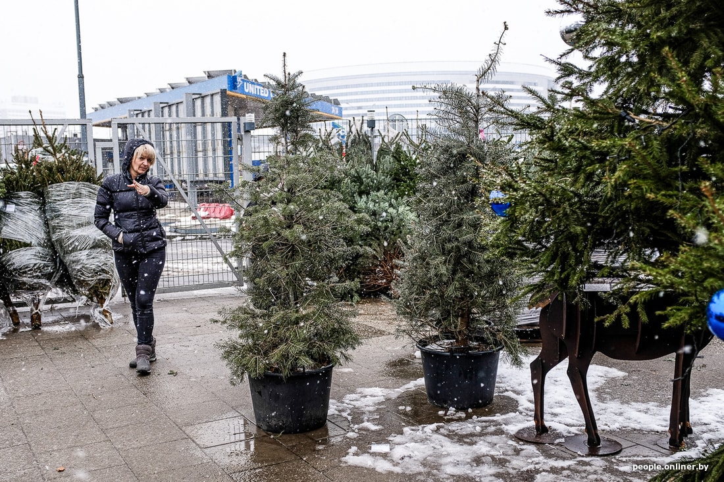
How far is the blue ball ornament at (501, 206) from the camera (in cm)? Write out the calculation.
Opposite edges: (491, 191), (506, 215)
Actual size ≈ 17.9 cm
Size in pixels = √((506 − 491)² + (215 − 191)²) = 28 px
Focal length ≈ 650 px
Distance = focal length × actual size / size in pixels = 650 × 17.9 / 28 = 415.5 cm
